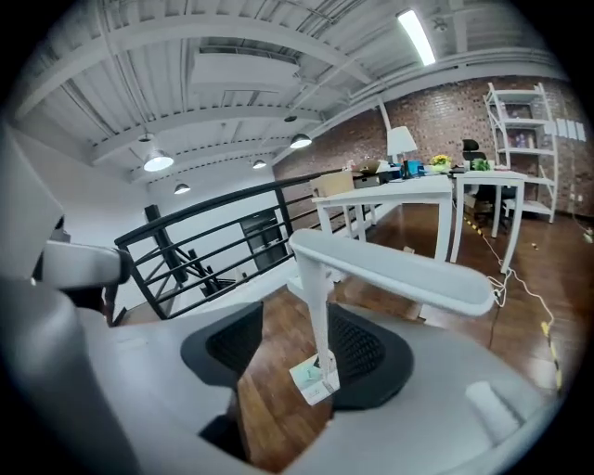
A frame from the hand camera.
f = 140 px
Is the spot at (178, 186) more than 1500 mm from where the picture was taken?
Yes
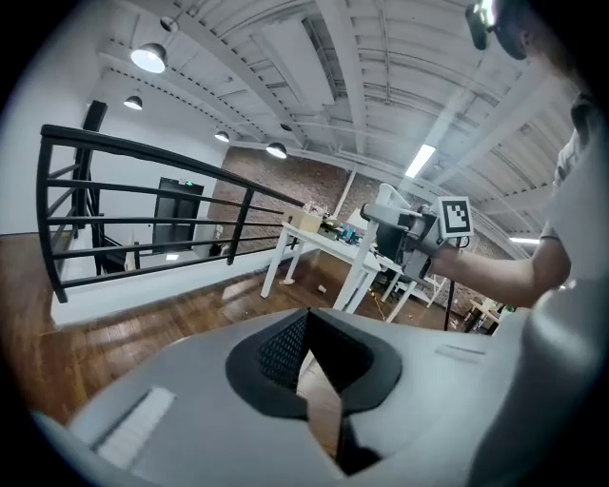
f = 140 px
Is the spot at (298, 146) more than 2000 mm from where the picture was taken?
Yes
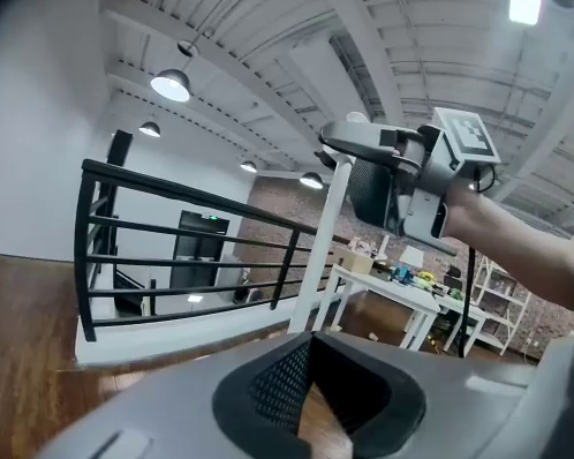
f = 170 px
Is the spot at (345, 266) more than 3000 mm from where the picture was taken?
No
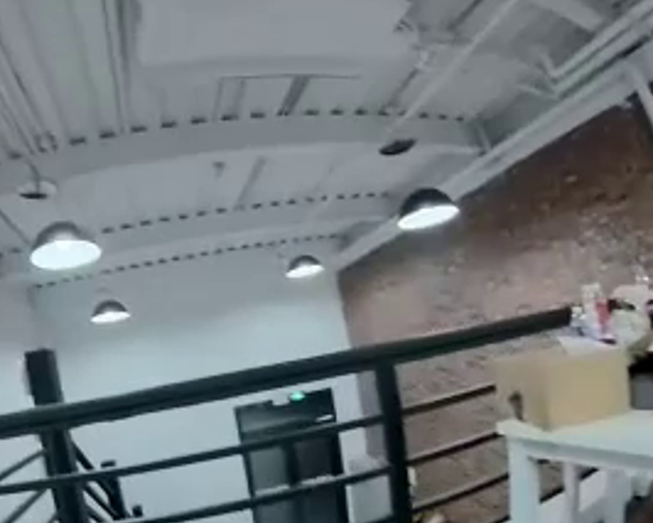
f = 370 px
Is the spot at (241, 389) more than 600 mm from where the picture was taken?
Yes
